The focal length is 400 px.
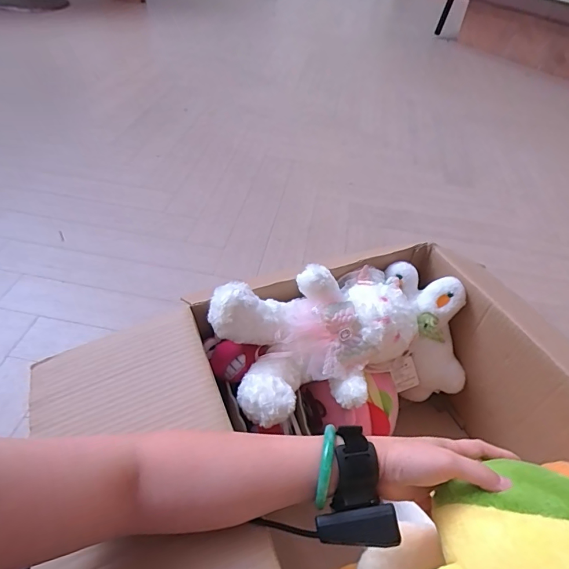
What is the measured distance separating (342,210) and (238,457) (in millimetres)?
919

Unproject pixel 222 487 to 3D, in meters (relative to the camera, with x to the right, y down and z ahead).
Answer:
(-0.052, 0.168, 0.334)

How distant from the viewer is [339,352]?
542 mm

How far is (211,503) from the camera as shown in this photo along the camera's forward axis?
1.091ft

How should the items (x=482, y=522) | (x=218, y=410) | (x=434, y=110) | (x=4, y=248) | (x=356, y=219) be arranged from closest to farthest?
(x=482, y=522)
(x=218, y=410)
(x=4, y=248)
(x=356, y=219)
(x=434, y=110)

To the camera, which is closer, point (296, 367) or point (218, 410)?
point (218, 410)

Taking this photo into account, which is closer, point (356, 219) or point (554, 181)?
point (356, 219)

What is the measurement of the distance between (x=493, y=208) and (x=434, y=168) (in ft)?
0.830

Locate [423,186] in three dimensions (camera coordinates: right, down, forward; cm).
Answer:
(45.0, -31.5, 130.2)

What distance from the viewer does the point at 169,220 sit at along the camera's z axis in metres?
1.087

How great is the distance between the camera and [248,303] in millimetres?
490

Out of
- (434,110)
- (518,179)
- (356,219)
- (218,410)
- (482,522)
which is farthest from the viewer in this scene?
(434,110)

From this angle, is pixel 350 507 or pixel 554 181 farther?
pixel 554 181

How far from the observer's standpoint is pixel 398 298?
589 mm

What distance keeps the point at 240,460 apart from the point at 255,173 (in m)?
1.061

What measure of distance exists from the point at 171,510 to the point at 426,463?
217 millimetres

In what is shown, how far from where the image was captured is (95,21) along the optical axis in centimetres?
202.0

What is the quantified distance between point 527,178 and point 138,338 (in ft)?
4.663

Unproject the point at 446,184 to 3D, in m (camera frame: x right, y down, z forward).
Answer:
(0.538, -0.332, 1.340)

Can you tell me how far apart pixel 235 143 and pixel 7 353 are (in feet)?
3.176

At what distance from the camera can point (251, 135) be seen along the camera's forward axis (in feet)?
4.776

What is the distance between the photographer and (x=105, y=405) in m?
0.453

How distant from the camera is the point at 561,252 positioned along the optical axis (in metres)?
1.123
